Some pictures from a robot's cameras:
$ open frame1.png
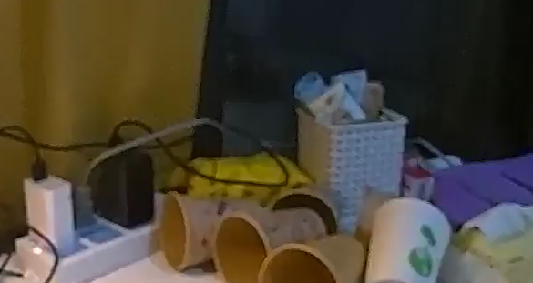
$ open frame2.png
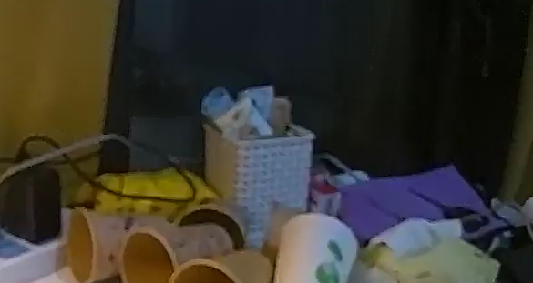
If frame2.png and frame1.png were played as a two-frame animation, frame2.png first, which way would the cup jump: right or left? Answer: Right
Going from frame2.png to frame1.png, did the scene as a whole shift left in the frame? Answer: No
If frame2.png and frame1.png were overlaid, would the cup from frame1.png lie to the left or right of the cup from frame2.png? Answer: Right
